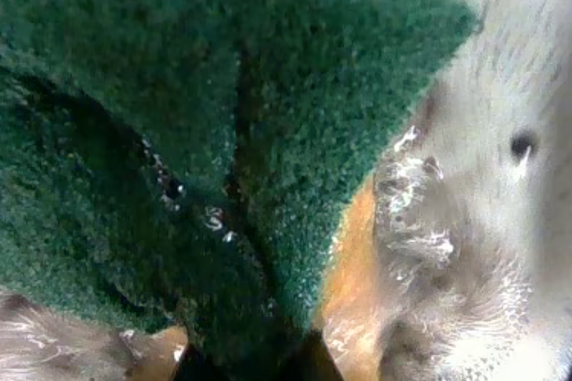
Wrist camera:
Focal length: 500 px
How far are the fingers' ends from the sponge at [112, 97]? around 54 mm
